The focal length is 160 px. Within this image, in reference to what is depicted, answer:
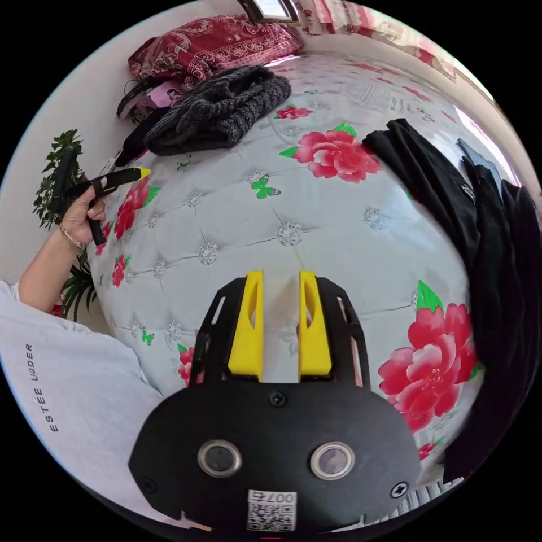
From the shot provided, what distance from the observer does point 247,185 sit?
255 millimetres

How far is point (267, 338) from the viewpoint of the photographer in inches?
8.03

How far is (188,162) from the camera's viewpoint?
0.320 metres

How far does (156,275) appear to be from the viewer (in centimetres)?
27.4

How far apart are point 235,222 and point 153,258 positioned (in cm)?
20.1

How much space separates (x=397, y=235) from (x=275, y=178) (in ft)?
0.703

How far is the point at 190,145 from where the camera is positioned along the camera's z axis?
296 millimetres

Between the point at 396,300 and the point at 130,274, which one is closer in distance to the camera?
the point at 396,300

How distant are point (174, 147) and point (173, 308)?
16.91 inches

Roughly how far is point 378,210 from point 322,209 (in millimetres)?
88

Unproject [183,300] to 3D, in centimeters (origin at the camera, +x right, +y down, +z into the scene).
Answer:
(-14.5, 4.2, 24.6)

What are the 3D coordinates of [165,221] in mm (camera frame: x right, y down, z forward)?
(-229, -118, 295)

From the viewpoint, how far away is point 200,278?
245 millimetres

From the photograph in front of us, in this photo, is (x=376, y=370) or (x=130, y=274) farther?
(x=130, y=274)

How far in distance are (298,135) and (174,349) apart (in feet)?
1.588

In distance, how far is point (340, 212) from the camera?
0.208 m

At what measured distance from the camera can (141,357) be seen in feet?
0.831

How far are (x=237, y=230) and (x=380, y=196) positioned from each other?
23.4 cm

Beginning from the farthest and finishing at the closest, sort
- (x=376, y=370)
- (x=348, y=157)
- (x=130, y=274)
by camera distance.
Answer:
(x=130, y=274) > (x=348, y=157) > (x=376, y=370)

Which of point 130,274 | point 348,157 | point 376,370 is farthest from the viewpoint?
point 130,274

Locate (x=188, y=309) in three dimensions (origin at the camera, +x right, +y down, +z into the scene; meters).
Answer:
(-0.135, 0.056, 0.241)

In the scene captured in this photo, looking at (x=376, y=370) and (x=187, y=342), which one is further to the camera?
(x=187, y=342)

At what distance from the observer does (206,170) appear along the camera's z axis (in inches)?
11.50
